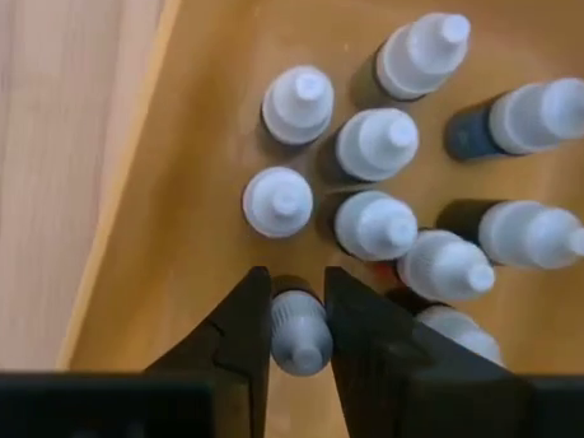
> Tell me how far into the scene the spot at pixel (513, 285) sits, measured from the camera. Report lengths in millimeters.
138 mm, roughly.
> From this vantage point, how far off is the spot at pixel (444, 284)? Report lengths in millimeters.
Its depth is about 101 mm.
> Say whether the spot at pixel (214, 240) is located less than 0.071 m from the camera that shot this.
No
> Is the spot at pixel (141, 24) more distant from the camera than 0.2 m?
No
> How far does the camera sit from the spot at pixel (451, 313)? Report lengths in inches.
Somewhere near 4.5 in.
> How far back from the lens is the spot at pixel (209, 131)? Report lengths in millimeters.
I'd estimate 121 mm.
